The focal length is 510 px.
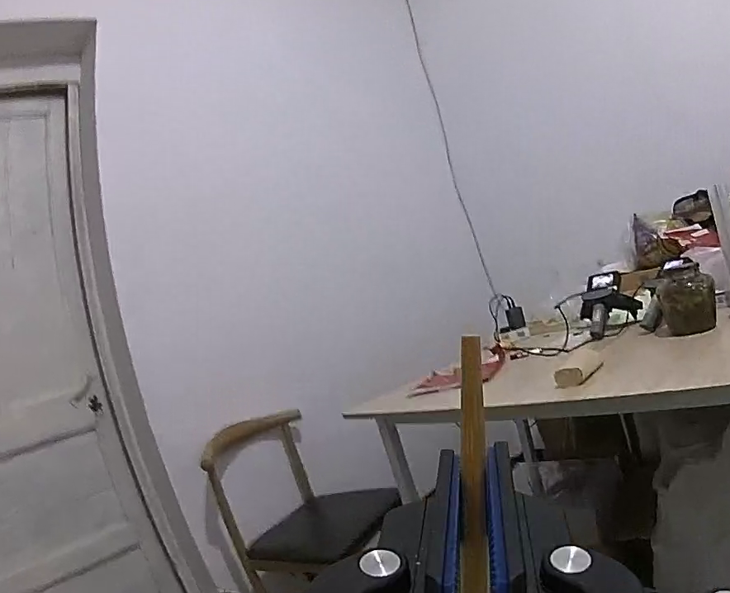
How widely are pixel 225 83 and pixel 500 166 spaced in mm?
1278

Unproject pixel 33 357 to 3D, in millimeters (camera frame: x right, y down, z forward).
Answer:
(-1052, 155, 1337)

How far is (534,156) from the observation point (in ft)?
6.896

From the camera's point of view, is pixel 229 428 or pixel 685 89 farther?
pixel 685 89

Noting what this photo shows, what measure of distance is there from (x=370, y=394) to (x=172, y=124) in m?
1.166

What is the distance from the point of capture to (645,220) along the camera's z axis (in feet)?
4.938

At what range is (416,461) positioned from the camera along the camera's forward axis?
6.243 ft

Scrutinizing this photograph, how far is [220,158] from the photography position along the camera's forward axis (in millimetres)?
1624

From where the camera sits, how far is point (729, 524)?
0.897 metres

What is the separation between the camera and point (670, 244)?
136.5cm

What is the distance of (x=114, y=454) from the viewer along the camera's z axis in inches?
56.90

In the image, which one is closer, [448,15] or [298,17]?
[298,17]

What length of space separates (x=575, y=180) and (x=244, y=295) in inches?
55.05

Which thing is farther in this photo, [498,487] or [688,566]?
[688,566]

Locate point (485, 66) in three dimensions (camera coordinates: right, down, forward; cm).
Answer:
(53.2, -111.8, 222.6)

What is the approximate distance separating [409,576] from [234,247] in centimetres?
159.2

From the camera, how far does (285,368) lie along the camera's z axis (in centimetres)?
161.8
